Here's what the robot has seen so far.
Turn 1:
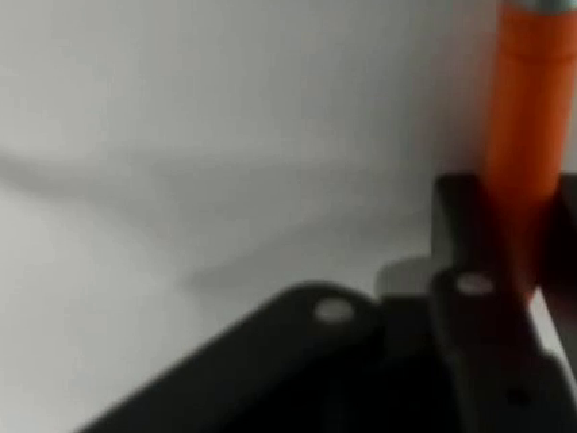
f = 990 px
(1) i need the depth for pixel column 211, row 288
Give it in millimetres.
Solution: About 185 mm
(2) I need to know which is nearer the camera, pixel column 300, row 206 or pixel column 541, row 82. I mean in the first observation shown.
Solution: Pixel column 541, row 82
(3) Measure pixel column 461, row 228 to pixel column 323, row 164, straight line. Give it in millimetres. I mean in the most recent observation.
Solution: About 30 mm
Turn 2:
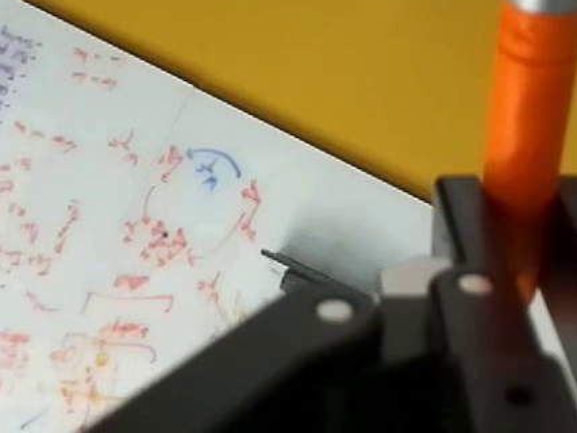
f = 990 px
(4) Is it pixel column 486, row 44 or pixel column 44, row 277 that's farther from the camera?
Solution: Pixel column 44, row 277
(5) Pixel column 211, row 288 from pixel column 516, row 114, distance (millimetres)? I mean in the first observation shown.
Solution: About 67 mm
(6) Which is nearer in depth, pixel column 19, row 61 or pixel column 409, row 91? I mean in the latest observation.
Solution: Pixel column 409, row 91
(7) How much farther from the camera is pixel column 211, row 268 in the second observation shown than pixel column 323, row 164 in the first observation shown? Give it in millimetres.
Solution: 1520 mm
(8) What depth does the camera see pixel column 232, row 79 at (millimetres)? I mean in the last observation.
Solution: About 1765 mm
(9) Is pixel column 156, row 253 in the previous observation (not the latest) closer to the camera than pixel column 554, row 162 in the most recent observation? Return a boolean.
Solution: False
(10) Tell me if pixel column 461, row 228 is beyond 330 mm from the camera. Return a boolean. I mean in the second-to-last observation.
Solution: False
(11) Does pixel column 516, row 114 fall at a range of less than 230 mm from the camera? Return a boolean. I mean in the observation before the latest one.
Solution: True
